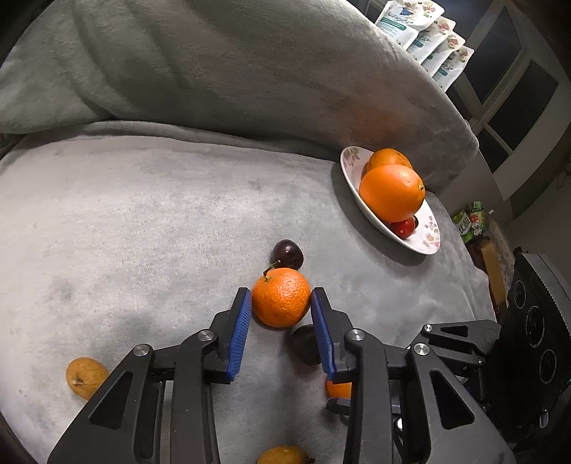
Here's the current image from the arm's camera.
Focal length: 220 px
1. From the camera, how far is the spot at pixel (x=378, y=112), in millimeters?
221mm
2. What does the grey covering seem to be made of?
Woven fabric
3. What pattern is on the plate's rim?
Floral
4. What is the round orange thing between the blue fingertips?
It looks like a mandarin with a small stem.
